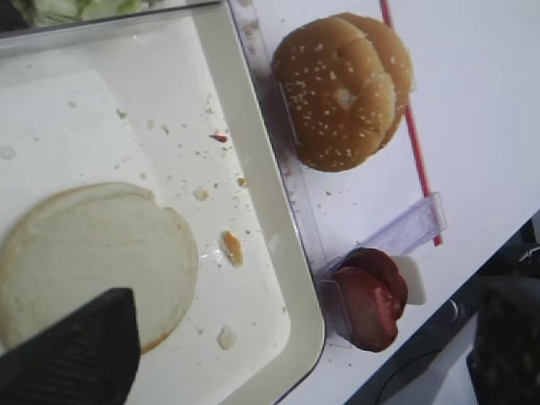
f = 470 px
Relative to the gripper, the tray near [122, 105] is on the left.
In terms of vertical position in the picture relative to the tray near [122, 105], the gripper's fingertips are further down.
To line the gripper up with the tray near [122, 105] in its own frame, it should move 93 mm left and 30 mm up.
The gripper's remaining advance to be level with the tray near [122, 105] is 146 mm.
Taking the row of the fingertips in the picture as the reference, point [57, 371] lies below it.
